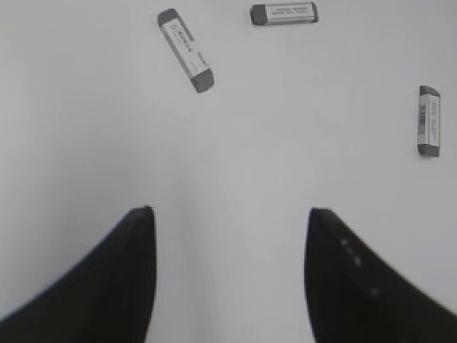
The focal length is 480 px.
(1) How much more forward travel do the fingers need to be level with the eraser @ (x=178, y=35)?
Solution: 24.6 centimeters
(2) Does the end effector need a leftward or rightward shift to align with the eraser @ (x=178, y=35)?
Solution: left
